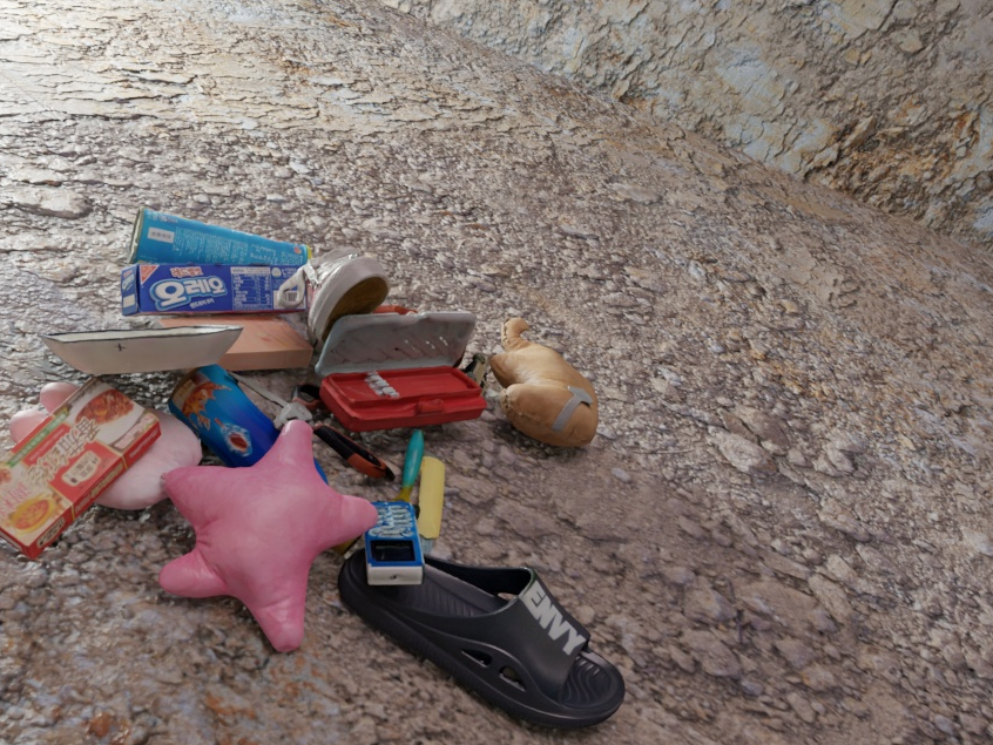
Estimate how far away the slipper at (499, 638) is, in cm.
92.5
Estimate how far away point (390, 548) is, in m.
0.935
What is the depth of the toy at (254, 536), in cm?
91.0
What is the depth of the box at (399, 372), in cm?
115.6
